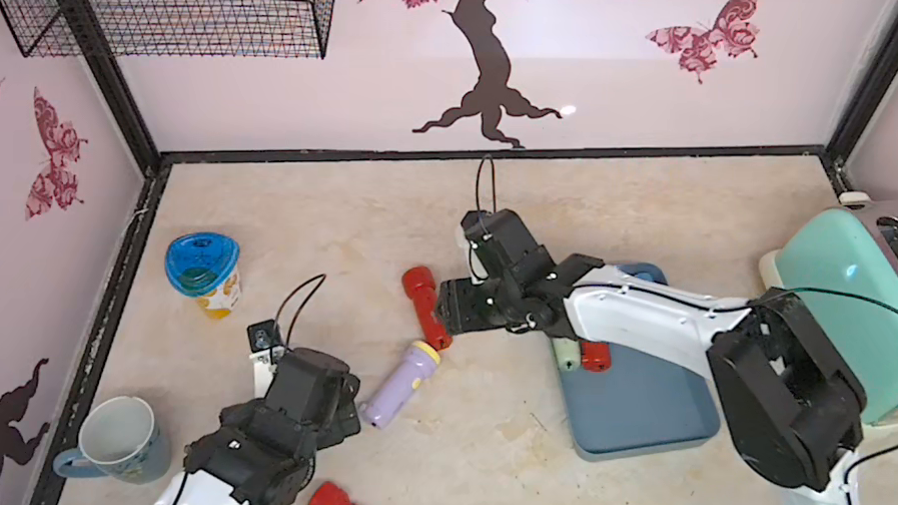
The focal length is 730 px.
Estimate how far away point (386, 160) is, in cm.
122.5
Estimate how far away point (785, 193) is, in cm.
118.8
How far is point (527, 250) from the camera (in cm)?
77.3
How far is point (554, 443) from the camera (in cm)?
91.5
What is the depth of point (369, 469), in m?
0.893
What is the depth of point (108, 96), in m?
1.130
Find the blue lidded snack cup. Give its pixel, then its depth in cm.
(201, 265), 96.1 cm
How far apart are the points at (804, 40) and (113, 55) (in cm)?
106.5
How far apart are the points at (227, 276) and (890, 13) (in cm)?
104.1
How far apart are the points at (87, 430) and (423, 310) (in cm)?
42.9
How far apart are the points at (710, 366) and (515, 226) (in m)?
0.278
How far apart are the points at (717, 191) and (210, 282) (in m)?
0.796
